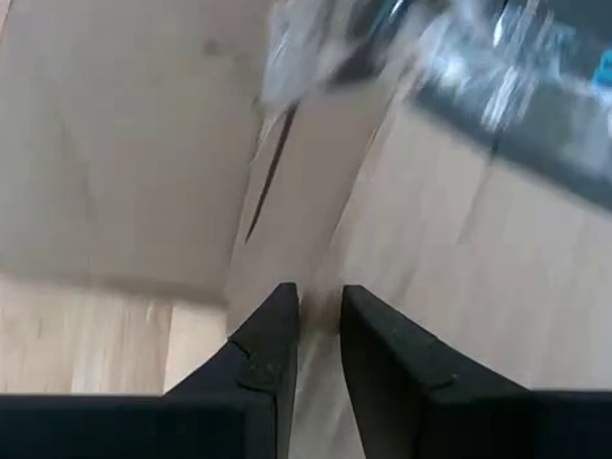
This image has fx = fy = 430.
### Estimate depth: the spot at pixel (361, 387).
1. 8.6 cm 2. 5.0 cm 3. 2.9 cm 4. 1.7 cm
1. 8.6 cm

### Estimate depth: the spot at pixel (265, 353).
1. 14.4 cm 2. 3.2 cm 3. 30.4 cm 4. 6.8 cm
4. 6.8 cm

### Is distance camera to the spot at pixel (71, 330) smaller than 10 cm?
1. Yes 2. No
2. No

